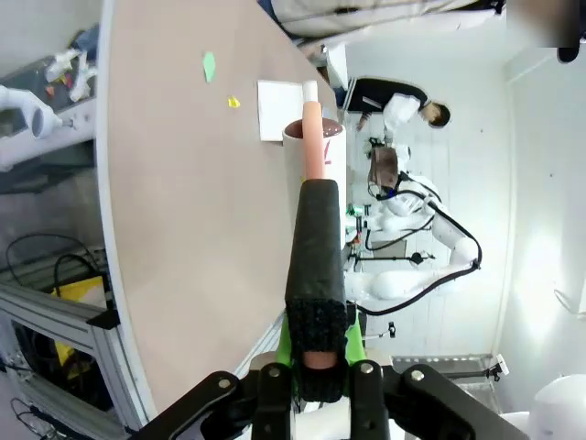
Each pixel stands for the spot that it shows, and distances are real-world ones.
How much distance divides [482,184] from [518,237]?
78.6cm

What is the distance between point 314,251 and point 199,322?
0.30 metres

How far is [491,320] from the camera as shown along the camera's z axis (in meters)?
3.77

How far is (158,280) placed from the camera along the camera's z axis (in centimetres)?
30.6

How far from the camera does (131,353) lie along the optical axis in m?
0.27

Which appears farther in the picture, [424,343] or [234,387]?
[424,343]

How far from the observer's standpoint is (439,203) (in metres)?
1.39

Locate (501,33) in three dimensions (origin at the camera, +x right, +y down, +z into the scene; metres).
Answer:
(2.108, -2.131, 2.525)

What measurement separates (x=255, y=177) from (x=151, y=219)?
0.860ft

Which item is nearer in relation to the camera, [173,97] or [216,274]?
[173,97]

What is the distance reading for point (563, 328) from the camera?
2030 millimetres

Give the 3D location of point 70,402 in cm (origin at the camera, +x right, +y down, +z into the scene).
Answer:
(-53.1, 38.2, 56.5)

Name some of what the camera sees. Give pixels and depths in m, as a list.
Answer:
- pink shaft [314,137]: 0.162 m
- black foam-sleeved handle [316,247]: 0.116 m

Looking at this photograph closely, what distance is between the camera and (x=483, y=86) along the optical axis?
3.38 m

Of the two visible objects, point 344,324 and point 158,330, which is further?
point 158,330

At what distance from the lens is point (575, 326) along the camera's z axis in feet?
6.05

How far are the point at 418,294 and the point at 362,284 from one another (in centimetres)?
22.5

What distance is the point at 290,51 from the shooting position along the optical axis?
69.8 centimetres
